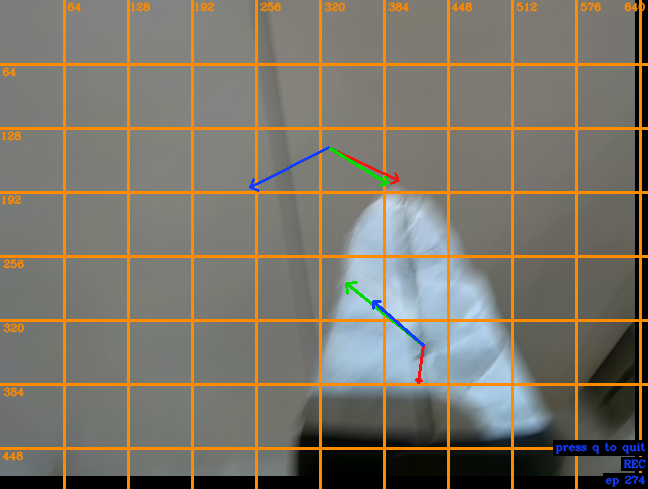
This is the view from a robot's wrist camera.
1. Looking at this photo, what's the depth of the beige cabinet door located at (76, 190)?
~20.2 inches
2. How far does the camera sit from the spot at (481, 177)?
~20.6 inches
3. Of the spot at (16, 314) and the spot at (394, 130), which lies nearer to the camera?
the spot at (394, 130)
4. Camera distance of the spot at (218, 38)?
~16.0 inches
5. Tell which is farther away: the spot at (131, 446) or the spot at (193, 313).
the spot at (131, 446)
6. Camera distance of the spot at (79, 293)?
~24.8 inches
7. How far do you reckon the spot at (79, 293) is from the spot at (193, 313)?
~5.6 inches
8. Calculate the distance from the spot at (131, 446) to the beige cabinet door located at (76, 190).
~26.3 inches
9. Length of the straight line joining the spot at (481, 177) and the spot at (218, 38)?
~12.0 inches
